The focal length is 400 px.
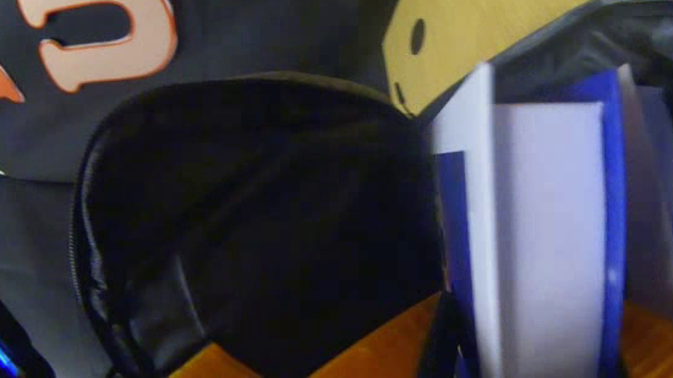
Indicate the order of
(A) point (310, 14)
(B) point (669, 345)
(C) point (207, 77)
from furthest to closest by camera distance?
(C) point (207, 77) → (A) point (310, 14) → (B) point (669, 345)

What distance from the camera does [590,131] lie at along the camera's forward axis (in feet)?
0.21

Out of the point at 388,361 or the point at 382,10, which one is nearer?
the point at 388,361

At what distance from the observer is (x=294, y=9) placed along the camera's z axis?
564 mm

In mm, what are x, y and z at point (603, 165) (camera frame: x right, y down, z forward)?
(53, -4, 66)

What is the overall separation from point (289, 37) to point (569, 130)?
0.63 meters

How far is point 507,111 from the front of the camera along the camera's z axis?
68 mm

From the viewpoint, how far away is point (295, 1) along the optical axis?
549 millimetres

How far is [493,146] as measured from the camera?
0.07 metres

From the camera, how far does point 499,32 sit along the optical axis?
28.0 centimetres

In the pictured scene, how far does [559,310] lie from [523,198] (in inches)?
1.21

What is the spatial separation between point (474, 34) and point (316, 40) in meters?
0.38

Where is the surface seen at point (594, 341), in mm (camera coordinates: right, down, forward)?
(55, 44, 71)

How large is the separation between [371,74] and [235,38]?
285 millimetres

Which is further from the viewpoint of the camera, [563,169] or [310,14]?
[310,14]

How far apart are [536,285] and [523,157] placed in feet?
0.10

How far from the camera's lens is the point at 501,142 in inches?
2.74

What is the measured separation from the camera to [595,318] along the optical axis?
0.07 metres

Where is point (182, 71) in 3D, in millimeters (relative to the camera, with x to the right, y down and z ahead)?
(-295, -214, 642)

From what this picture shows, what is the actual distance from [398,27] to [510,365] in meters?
0.61

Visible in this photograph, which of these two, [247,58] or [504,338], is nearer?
[504,338]

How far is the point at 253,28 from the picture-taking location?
0.59 meters

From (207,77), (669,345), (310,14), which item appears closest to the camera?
(669,345)
